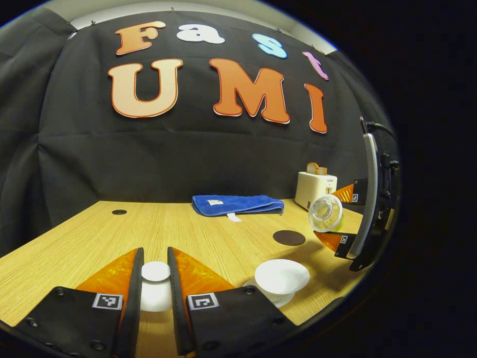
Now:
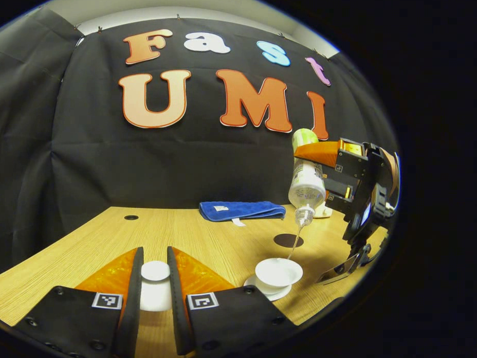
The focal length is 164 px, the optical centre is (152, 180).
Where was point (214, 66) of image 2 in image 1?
[208, 55]
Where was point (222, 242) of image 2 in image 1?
[215, 239]
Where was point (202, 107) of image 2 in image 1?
[195, 96]
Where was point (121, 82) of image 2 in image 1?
[110, 72]
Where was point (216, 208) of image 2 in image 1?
[210, 202]
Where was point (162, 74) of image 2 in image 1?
[152, 63]
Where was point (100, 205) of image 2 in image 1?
[88, 199]
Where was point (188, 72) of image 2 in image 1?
[180, 61]
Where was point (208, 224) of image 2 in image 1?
[202, 219]
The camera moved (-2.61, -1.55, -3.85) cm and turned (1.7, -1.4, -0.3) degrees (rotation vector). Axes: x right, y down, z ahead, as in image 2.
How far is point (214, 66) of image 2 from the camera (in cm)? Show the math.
In image 1: (208, 55)
Lens distortion: too large to triangulate
Depth by eye ~ 55.5 cm
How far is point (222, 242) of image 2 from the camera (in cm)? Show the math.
In image 1: (215, 239)
Lens distortion: too large to triangulate
Depth by eye ~ 40.3 cm
